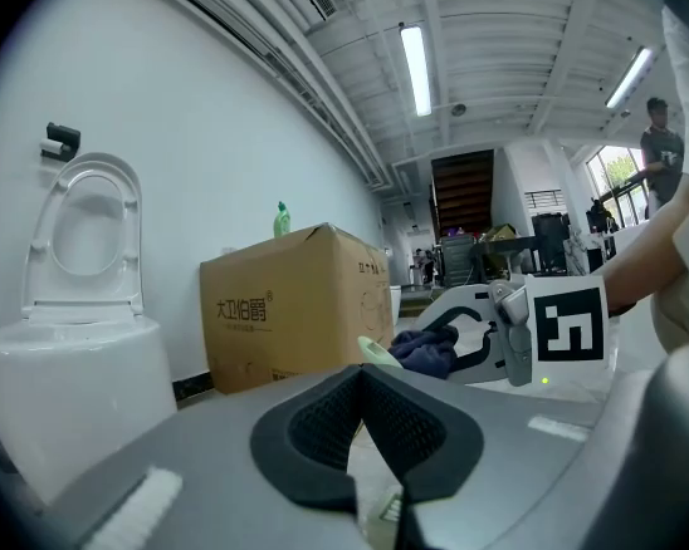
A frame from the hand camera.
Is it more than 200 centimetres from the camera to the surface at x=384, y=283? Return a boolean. false
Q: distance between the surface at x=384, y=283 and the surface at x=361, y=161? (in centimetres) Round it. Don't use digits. two hundred eighty-three centimetres
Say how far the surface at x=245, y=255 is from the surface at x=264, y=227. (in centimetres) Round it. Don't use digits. seventy-one centimetres
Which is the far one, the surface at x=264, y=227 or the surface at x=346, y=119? the surface at x=346, y=119
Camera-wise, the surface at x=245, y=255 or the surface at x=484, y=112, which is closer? the surface at x=245, y=255
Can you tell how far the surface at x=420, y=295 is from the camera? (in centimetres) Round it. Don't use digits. two hundred eighty centimetres
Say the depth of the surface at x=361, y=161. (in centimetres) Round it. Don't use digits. two hundred eighty-seven centimetres
